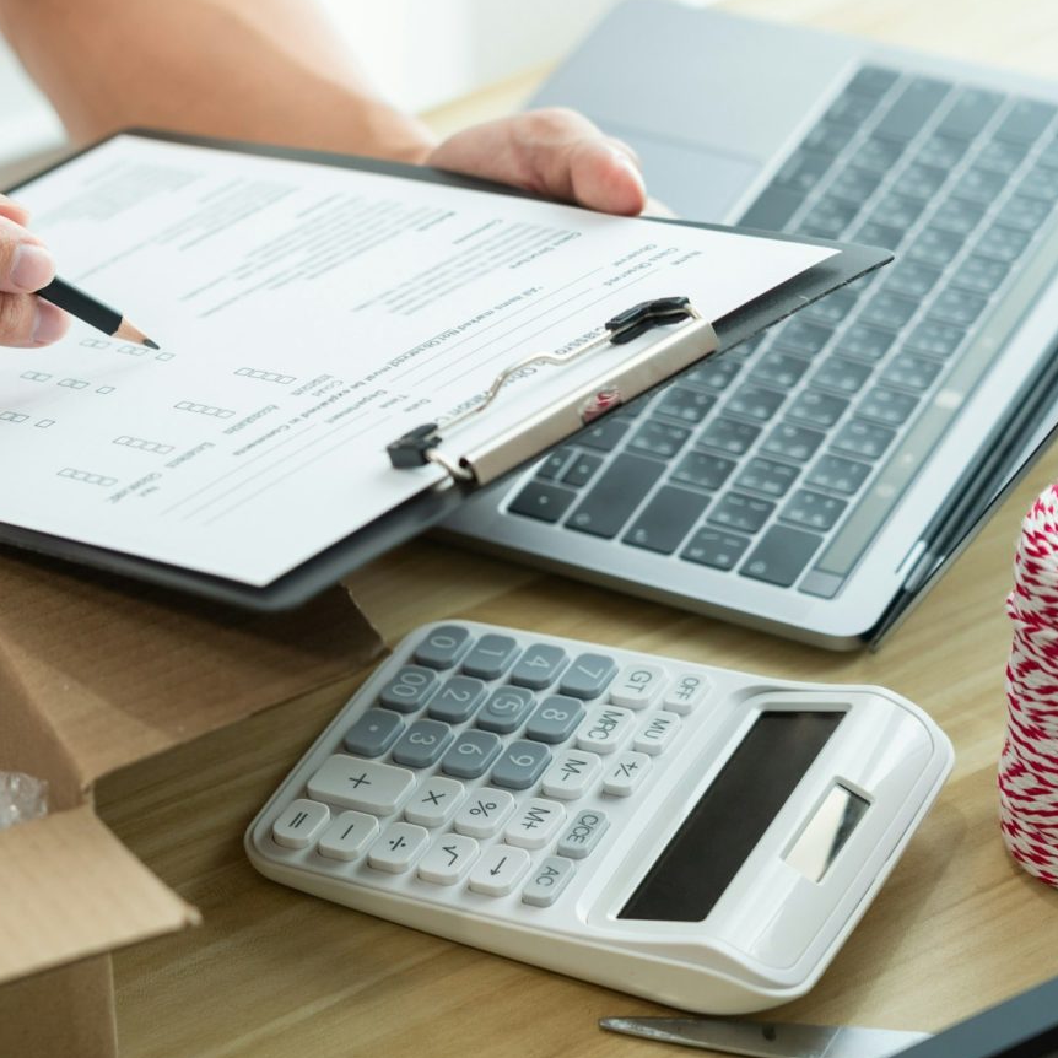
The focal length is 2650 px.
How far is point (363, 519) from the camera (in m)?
0.59
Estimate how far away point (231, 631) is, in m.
0.62
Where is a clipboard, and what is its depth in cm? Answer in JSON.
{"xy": [405, 517], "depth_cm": 59.8}
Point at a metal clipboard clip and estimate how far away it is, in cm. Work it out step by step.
Location: (582, 410)
Endpoints: (401, 469), (707, 322)
Apparent size = sqrt((707 - 401)^2 + (469 - 322)^2) = 339 px
Real size ≈ 7.9 cm
Distance = focal length * real size / apparent size = 2650 * 7.9 / 339 = 61.8 cm
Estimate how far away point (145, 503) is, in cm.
62.6
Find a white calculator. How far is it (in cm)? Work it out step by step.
Location: (610, 809)
Endpoints: (279, 787), (913, 831)
Apparent size = sqrt((913 - 279)^2 + (831 - 787)^2) = 636 px
Real size ≈ 15.2 cm
Distance = focal length * real size / apparent size = 2650 * 15.2 / 636 = 63.3 cm
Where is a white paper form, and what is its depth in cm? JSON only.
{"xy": [268, 351], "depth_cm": 68.1}
